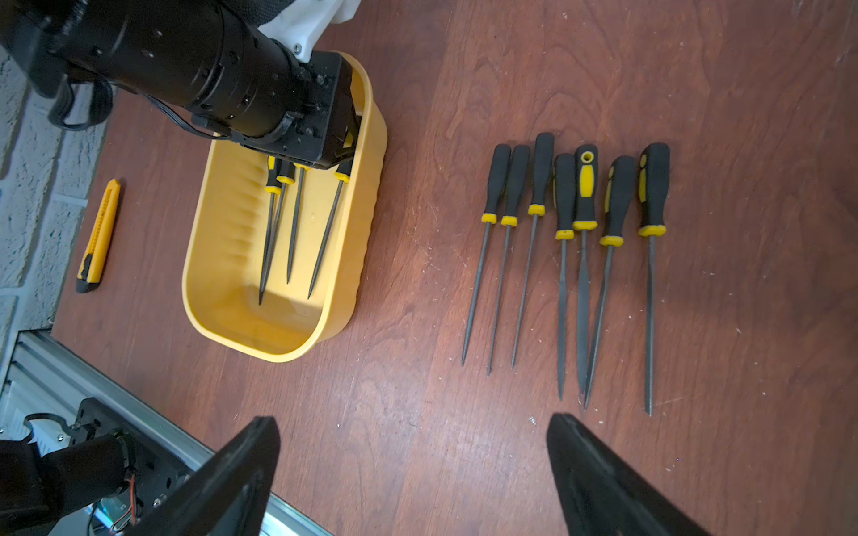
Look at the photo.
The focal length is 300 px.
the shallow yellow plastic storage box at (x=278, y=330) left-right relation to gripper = left
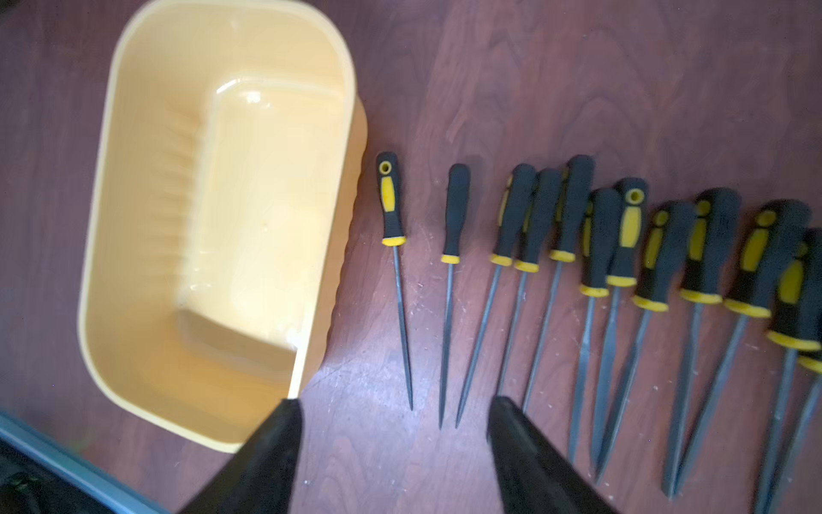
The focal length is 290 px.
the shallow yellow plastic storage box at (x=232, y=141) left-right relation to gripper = left
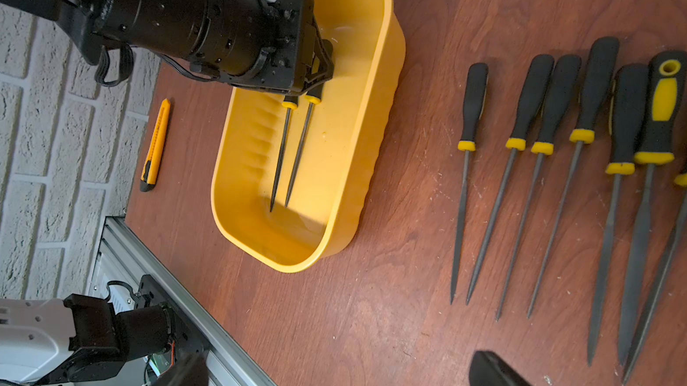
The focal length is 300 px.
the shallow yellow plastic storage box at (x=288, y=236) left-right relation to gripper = left
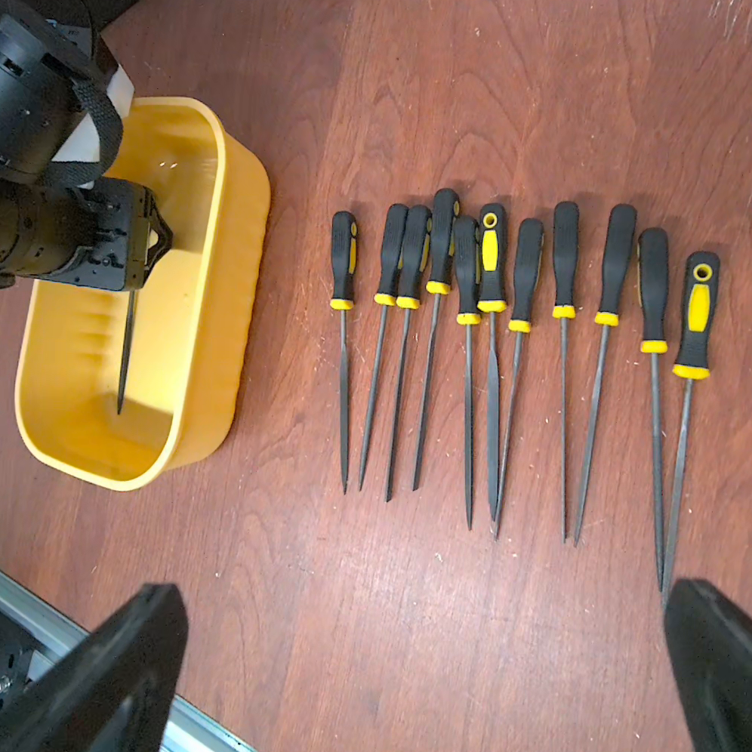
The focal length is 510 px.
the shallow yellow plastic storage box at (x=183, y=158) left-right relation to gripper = left
